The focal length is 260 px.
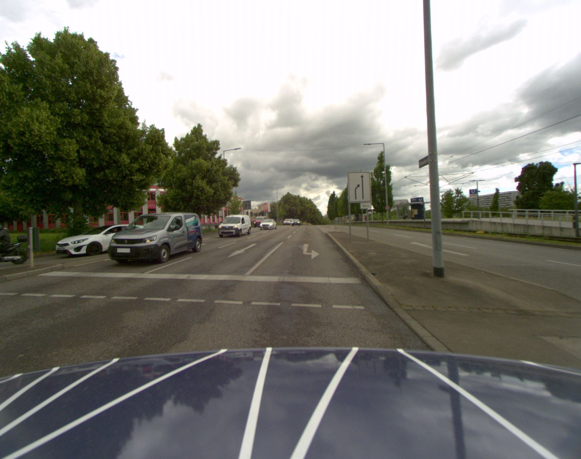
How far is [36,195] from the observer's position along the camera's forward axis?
12675 mm

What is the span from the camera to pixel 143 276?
723 cm

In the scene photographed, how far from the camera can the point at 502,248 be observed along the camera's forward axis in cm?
1282

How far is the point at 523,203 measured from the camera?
5025cm

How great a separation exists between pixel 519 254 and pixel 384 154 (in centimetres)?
2938

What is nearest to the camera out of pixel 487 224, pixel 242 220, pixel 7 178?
pixel 7 178

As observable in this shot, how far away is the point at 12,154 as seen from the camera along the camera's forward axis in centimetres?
1109

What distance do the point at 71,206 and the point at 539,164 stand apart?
68490 millimetres

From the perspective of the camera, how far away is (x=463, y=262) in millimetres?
9151

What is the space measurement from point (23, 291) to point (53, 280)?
0.98 m

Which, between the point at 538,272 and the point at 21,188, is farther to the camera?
the point at 21,188

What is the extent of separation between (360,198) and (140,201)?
14.6 m

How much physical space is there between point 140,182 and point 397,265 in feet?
48.2

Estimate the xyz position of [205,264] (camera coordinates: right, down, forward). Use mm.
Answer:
(-3051, 1250, 8866)

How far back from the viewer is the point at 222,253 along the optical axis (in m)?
11.6

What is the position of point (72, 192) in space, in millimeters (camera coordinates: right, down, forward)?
(-13254, -2236, 14285)

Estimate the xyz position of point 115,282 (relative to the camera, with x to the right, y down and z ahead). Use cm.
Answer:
(-474, 142, 652)

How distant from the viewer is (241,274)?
738 centimetres

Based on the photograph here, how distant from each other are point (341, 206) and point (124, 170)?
55.7 metres

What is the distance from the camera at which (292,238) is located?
1852cm

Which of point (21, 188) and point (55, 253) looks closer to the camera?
point (55, 253)

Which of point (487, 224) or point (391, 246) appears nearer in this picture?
point (391, 246)

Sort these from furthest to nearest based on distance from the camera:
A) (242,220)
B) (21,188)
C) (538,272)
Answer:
(242,220) > (21,188) > (538,272)
